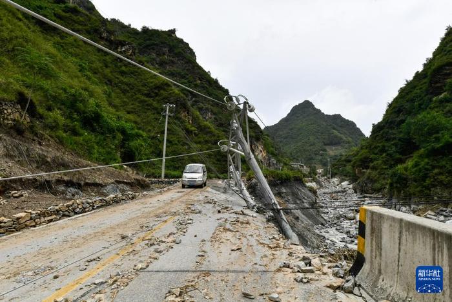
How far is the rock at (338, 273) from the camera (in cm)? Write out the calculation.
Edge pixels: (332, 273), (344, 273)
Real size: about 20.9 cm
Size in pixels = 344 - 332 = 12 px
Focal length: about 240 px
Distance from the camera = focal length * real size / size in pixels = 240 * 20.9 / 12 = 418.0 cm
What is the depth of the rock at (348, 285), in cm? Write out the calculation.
Edge pixels: (350, 276), (350, 293)
Real size: about 24.6 cm
Size in pixels = 293 - 276 = 17 px
Distance from the camera = focal length * real size / size in pixels = 240 * 24.6 / 17 = 347.3 cm
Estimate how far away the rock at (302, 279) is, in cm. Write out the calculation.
Edge pixels: (294, 278), (309, 281)
Real size: about 25.5 cm
Size in pixels = sqrt((309 - 294)^2 + (281 - 278)^2) = 15 px
Distance from the camera = focal length * real size / size in pixels = 240 * 25.5 / 15 = 408.0 cm
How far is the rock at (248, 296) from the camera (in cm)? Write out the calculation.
Edge pixels: (241, 294), (255, 297)
Real size: about 20.1 cm
Size in pixels = sqrt((255 - 241)^2 + (297 - 294)^2) = 14 px
Distance from the camera = focal length * real size / size in pixels = 240 * 20.1 / 14 = 344.6 cm
